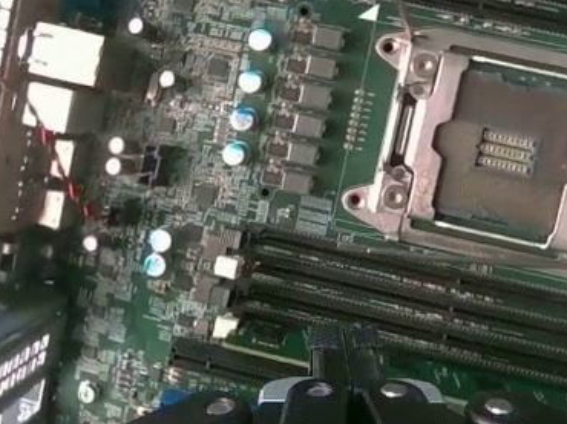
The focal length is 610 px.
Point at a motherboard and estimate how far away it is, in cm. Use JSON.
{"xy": [477, 120], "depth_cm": 20.9}
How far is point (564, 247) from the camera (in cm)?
20.6
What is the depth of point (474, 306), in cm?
21.0
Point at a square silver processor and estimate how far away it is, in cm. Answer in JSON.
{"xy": [512, 138], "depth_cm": 21.0}
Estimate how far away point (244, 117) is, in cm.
21.0
